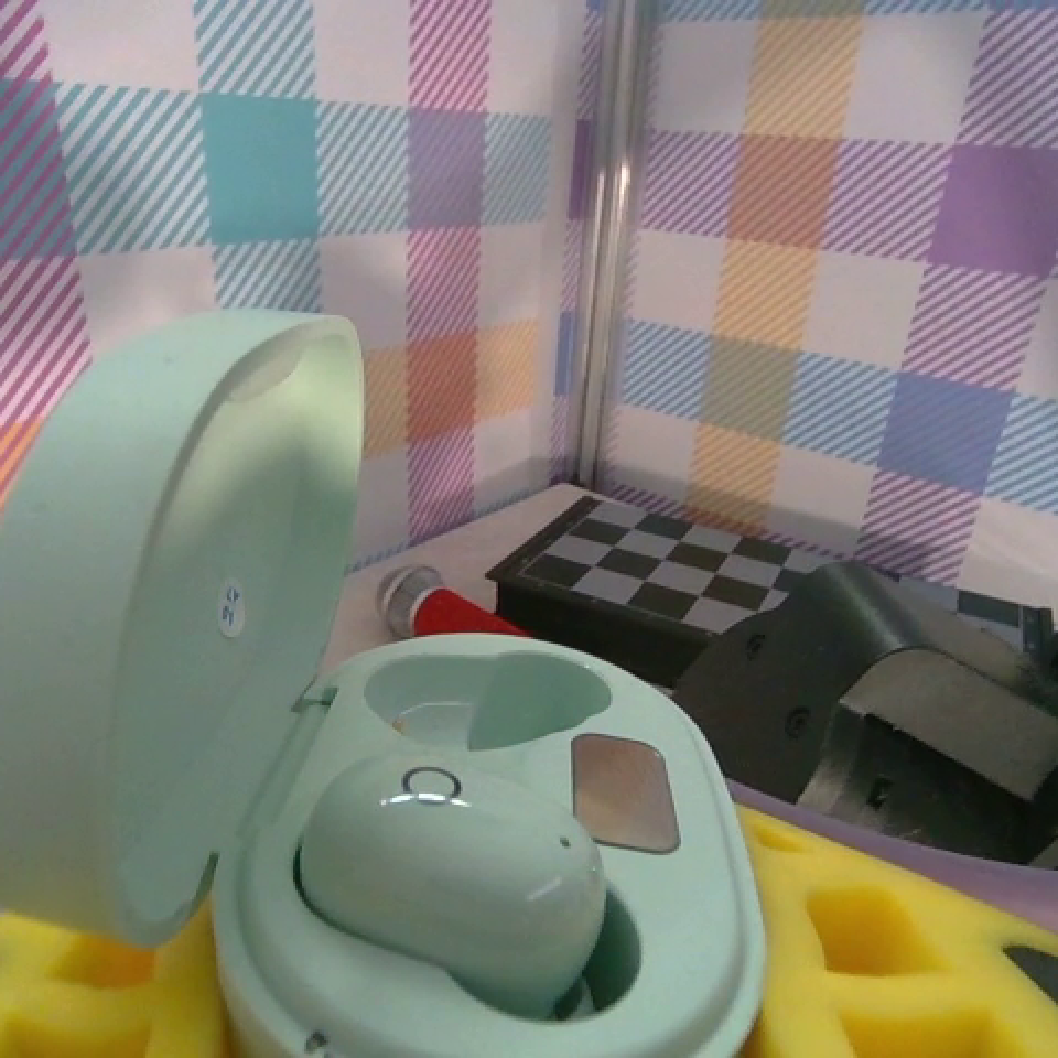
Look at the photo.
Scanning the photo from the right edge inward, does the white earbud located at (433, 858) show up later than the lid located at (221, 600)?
No.
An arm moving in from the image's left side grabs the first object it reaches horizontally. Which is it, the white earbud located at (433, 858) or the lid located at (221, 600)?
The lid.
